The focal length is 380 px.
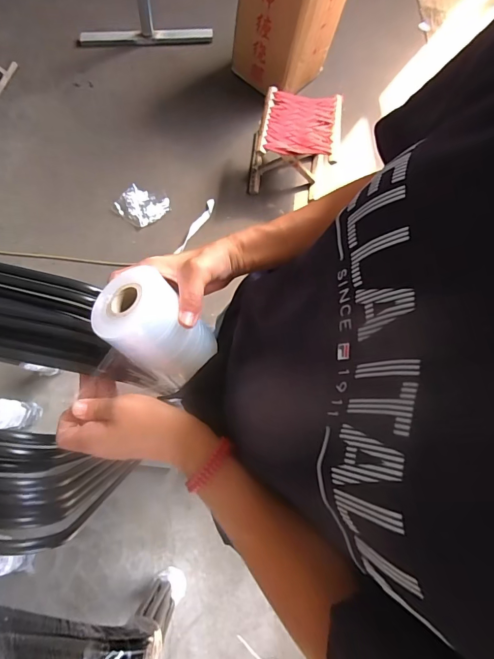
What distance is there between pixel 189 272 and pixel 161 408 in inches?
4.54

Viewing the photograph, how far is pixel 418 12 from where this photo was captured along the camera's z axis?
5.760 feet

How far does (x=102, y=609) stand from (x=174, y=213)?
1274mm

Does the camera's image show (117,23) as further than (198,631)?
Yes

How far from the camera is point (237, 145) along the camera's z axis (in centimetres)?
151.4

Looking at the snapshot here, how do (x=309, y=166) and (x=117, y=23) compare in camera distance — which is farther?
(x=117, y=23)

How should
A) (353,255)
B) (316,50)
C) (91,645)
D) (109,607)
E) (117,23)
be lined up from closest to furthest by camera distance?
(353,255) → (91,645) → (109,607) → (316,50) → (117,23)

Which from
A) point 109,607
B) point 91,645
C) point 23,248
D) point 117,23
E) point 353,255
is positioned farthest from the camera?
point 117,23

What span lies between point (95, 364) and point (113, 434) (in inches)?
2.67

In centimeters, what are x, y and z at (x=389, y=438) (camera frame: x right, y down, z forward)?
(5.7, 4.3, 17.8)

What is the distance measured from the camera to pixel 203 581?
1.173 m

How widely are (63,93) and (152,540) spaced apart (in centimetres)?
175.0

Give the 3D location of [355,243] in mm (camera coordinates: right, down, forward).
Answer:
(57, -50, 222)

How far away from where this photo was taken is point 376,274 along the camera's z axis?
206 mm

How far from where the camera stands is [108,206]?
1.378 m

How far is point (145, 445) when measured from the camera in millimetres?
300

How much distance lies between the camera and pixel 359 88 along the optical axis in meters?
1.784

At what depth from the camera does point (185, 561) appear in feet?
3.873

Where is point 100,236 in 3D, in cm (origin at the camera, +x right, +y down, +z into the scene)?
(-56.0, -35.8, 134.4)

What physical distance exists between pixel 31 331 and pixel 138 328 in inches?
4.73

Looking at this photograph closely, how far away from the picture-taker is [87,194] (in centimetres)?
138.4

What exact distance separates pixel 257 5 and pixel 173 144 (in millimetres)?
553

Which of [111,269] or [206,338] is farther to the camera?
[111,269]
